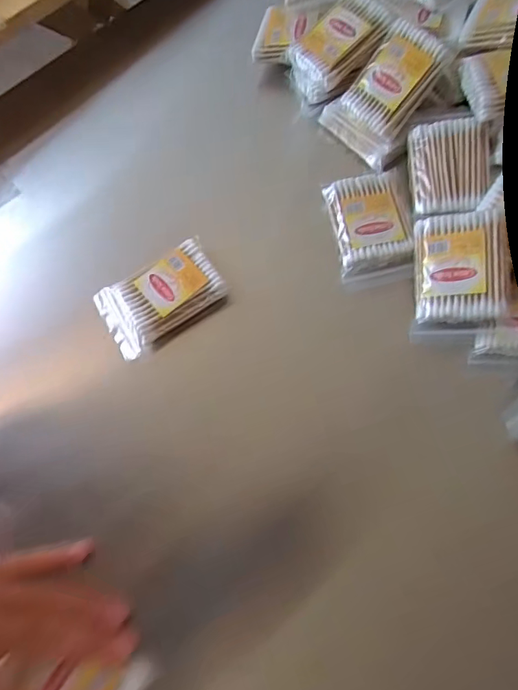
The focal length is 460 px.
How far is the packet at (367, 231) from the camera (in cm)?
35.1
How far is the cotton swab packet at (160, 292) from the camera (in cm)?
34.8
